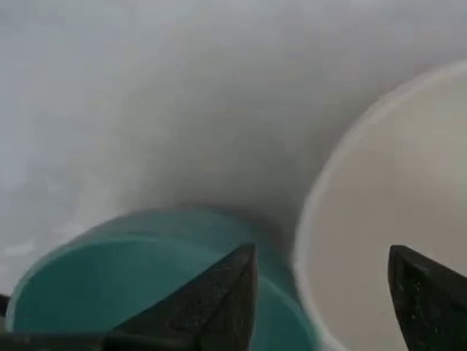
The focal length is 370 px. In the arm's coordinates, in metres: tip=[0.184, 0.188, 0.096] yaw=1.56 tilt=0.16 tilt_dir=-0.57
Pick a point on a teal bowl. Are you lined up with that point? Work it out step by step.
Teal bowl: pixel (139, 255)
Where the gripper would land: (325, 141)
Offset right in the image ~ -0.107 m
Offset up in the image ~ -0.069 m
Image right, in the arm's axes = (cos(yaw), sin(yaw)) = (cos(1.56), sin(1.56)) = (0.011, 1.000)
Image up, in the arm's axes = (-sin(yaw), cos(yaw)) = (-1.000, 0.011)
Move = offset right * image right + offset up * image up = -0.107 * (0.011, 1.000) + (-0.069) * (-1.000, 0.011) = (0.068, -0.108) m
New position = tip + move = (0.184, 0.188) + (0.068, -0.108) = (0.252, 0.080) m
Length of the move = sqrt(0.068**2 + (-0.108)**2) = 0.128 m
Lined up (within 0.02 m)? 0.128 >= 0.02, so no
